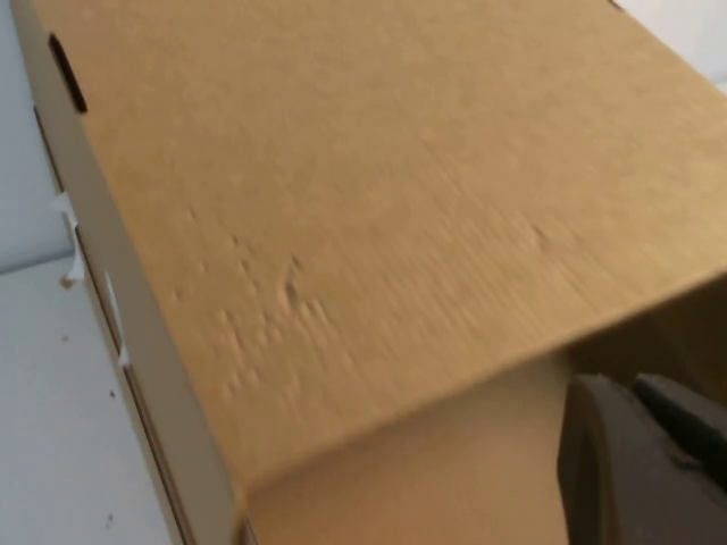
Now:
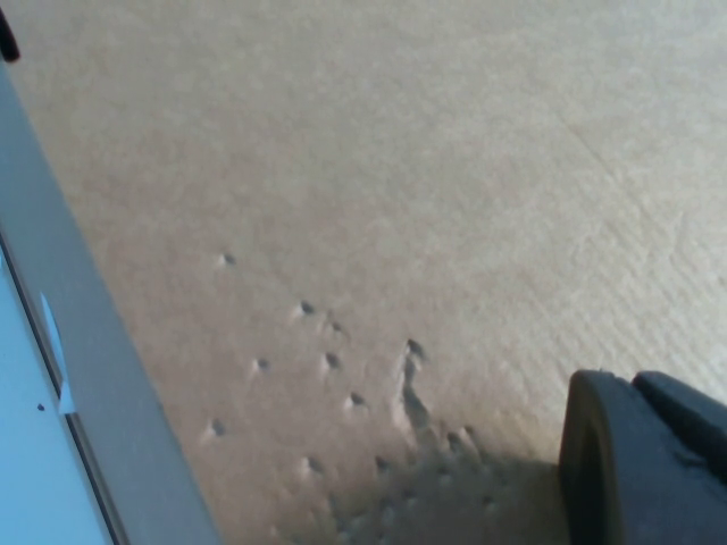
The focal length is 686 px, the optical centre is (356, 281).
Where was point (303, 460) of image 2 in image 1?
[222, 311]
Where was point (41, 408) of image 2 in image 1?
[112, 394]
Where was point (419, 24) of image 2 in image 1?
[334, 91]
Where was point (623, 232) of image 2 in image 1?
[444, 209]
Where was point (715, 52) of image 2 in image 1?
[547, 100]
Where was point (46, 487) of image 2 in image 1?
[112, 453]
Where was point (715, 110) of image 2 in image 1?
[534, 137]
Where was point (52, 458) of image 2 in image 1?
[118, 432]
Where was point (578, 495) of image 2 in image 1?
on the gripper
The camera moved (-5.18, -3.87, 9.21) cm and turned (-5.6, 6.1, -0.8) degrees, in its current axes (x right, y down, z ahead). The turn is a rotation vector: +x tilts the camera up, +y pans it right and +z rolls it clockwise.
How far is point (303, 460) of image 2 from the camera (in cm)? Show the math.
Same point in image 1: (222, 311)
Lens distortion: small
With the camera's turn undone = (222, 311) rotated by (5.6, -6.1, 0.8) degrees = (144, 241)
Shift in y = 241 - 460 = -219 px
Pixels from centre = 241 - 281 = -40 px
Depth = (focal length × move down - pixels from centre × move ahead) / shift = (686 × (-3.87) - (-40) × 9.21) / (-219) = (-2654.82 - (-368.4)) / (-219) = -2286.42 / (-219) = 10.4 cm
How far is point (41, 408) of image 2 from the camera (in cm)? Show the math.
Same point in image 1: (112, 394)
Lens distortion: small
With the camera's turn undone = (112, 394) rotated by (5.6, -6.1, 0.8) degrees = (28, 325)
Shift in y = 325 - 408 = -83 px
Pixels from centre = 325 - 281 = 44 px
Depth = (focal length × move down - pixels from centre × move ahead) / shift = (686 × (-3.87) - 44 × 9.21) / (-83) = (-2654.82 - 405.24) / (-83) = -3060.06 / (-83) = 36.9 cm
